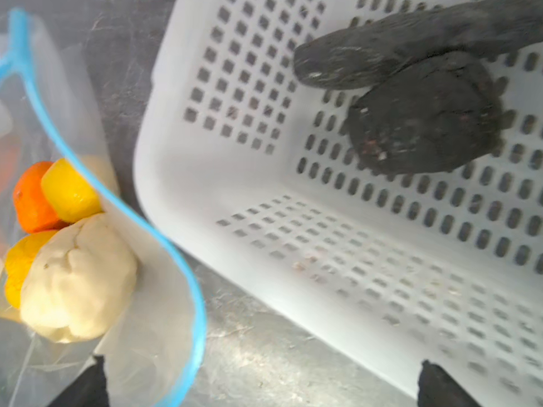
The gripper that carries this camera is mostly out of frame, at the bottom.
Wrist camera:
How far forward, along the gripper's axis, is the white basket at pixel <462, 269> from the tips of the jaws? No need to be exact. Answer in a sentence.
That'd be 4 inches.
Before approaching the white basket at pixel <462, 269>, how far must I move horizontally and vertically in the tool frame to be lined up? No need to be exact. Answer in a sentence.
You'd move 5 inches to the right and 2 inches down.
